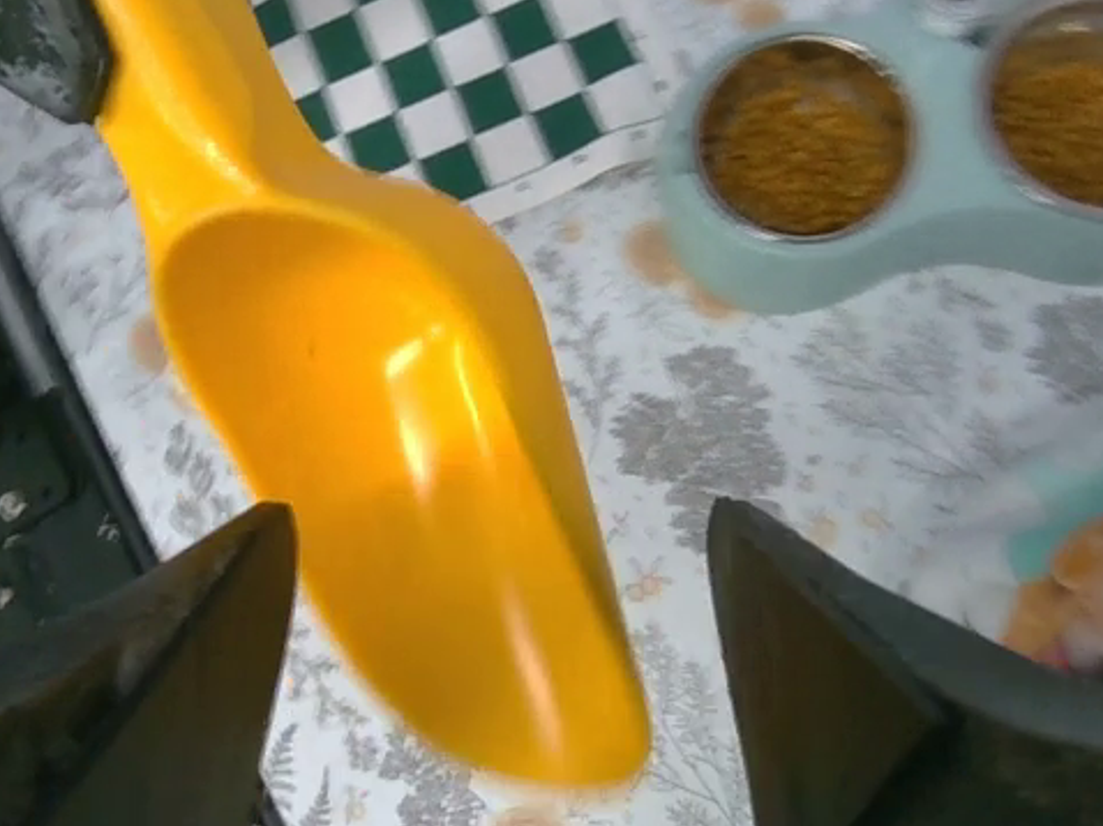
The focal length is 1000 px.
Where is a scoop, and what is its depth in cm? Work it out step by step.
Position in the image: (356, 342)
Endpoints: (188, 383), (476, 217)
Span in the image = √((476 - 188)² + (383 - 217)²) = 332 px
Real span ≈ 5.4 cm
Distance = focal length · real span / span in the image = 1000 · 5.4 / 332 = 16.3 cm
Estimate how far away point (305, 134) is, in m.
0.145
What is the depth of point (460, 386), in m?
0.153
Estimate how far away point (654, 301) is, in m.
0.566
